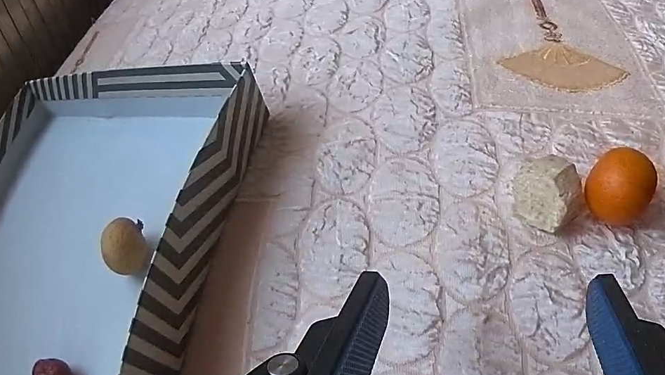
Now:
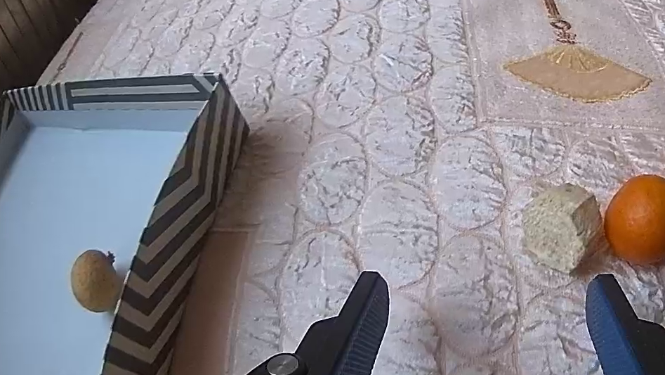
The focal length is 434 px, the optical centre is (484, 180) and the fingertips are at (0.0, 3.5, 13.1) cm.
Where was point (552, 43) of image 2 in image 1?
[539, 41]
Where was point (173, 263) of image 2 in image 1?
[201, 226]
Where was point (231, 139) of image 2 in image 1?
[254, 122]
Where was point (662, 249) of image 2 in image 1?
[637, 213]
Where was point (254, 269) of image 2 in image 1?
[275, 232]
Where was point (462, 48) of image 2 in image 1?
[459, 46]
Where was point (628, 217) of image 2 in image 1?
[606, 186]
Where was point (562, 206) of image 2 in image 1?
[546, 171]
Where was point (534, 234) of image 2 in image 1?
[523, 199]
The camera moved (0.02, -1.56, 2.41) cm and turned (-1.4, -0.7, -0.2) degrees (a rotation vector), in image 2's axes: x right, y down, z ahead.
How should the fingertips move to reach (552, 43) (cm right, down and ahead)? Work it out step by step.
Match in image 1: (539, 41)
Lens distortion: small
Corrected for the turn = (539, 41) rotated by (1.4, 0.7, 0.2) degrees = (545, 29)
Shift in y = 29 - 43 = -14 px
Pixels from centre = 29 - 180 = -151 px
Depth = (focal length · move down - pixels from centre · move ahead) / shift = (434 · (-1.56) - (-151) · 2.41) / (-14) = (-677.04 - (-363.91)) / (-14) = -313.13 / (-14) = 22.4 cm
Right of the camera ≈ 3.7 cm
Down from the camera ≈ -7.4 cm
Offset = (right, down, depth) - fingertips = (3.7, -7.4, 22.4) - (0.0, 3.5, 13.1) = (3.7, -10.9, 9.3) cm
Between the fingers? no
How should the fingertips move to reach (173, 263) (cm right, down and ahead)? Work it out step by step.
Match in image 1: (201, 226)
Lens distortion: too large to triangulate
Depth by eye ≈ 12.3 cm
Right of the camera ≈ -11.0 cm
Down from the camera ≈ 2.9 cm
Offset = (right, down, depth) - fingertips = (-11.0, 2.9, 12.3) - (0.0, 3.5, 13.1) = (-11.0, -0.6, -0.8) cm
Between the fingers? no
